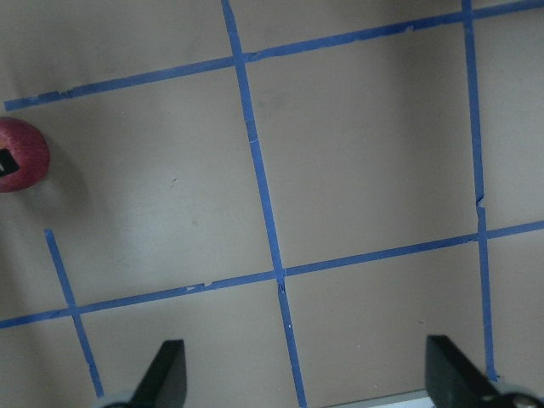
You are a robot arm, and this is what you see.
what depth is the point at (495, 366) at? The distance between the lens and the point at (495, 366) is 0.496 m.
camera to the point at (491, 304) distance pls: The depth at the point at (491, 304) is 0.476 m.
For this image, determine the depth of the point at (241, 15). The camera's distance to the point at (241, 15) comes out to 0.395 m.
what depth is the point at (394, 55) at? From the lens, the point at (394, 55) is about 0.407 m away.
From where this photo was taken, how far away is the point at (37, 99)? The camera sees the point at (37, 99) at a depth of 0.410 m.
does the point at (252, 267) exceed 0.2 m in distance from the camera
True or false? true
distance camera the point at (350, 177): The depth at the point at (350, 177) is 0.436 m.
